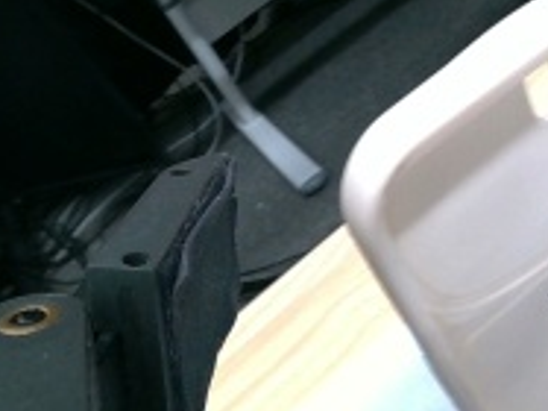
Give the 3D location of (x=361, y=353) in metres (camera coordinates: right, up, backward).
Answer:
(0.042, -0.070, -0.298)

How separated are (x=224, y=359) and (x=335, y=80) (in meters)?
1.38

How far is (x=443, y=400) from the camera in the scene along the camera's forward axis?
251 millimetres

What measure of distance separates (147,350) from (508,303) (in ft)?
0.27

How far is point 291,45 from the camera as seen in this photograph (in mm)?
1892

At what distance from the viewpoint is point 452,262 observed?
0.398 feet

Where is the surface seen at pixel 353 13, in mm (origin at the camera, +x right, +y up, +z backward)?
(236, 563, -1850)

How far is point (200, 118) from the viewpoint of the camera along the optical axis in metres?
1.82

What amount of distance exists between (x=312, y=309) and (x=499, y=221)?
234 millimetres

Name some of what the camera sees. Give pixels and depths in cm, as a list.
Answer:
- case (502, 233): 11.5 cm

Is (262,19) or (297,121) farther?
(262,19)

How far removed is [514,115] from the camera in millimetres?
102

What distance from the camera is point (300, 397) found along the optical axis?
0.992 feet

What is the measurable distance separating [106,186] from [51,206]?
0.17m

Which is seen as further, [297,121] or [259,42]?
[259,42]

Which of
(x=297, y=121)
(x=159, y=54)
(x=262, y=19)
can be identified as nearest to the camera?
(x=297, y=121)

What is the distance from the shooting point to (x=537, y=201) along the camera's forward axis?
0.11 meters

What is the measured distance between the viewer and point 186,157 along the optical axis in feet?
5.66
